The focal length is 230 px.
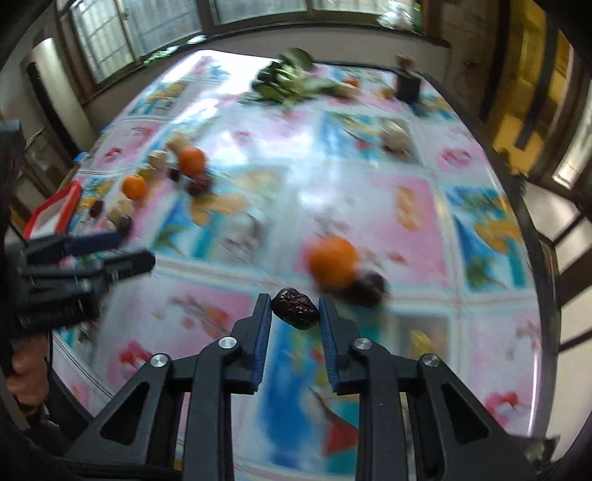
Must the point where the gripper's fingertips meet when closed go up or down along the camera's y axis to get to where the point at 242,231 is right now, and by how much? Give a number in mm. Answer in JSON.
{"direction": "up", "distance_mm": 48}

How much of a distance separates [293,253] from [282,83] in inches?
13.06

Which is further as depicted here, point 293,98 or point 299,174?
point 293,98

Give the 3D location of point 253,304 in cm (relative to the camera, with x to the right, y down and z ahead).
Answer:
(-3.0, 4.4, 16.3)

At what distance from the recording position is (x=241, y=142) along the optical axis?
27.6cm

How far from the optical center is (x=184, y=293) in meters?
0.173

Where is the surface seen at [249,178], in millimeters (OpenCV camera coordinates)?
(-47, -71, 235)

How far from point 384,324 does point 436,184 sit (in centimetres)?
16.4

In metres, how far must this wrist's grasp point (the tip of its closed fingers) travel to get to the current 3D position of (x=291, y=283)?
0.041

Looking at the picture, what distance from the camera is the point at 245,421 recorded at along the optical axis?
0.117m

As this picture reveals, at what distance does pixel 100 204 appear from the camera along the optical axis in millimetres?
243

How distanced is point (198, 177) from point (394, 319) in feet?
0.753

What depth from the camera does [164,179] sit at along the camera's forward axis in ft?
0.847

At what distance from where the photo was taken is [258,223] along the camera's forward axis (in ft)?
0.663

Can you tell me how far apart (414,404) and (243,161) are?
0.880ft

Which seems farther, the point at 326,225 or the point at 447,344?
the point at 326,225

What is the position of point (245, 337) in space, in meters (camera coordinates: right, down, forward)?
(-0.018, 0.036, 0.081)

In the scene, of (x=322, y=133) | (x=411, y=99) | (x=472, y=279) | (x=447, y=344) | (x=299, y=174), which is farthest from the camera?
(x=411, y=99)

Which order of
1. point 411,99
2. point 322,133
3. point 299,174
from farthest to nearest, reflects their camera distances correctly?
point 411,99 > point 322,133 > point 299,174

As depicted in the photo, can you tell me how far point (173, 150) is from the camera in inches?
10.16

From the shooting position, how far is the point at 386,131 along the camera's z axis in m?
0.225

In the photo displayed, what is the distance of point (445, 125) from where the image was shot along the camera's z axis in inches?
10.52

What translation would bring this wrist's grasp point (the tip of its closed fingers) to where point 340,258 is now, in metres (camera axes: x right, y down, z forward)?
(0.029, -0.027, 0.014)

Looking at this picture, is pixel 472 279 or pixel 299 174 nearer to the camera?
pixel 472 279

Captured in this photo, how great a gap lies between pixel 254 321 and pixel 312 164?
19.1 centimetres

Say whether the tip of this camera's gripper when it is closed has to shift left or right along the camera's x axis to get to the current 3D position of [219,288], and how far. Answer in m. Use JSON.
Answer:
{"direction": "left", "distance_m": 0.060}

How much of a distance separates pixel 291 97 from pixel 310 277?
321 mm
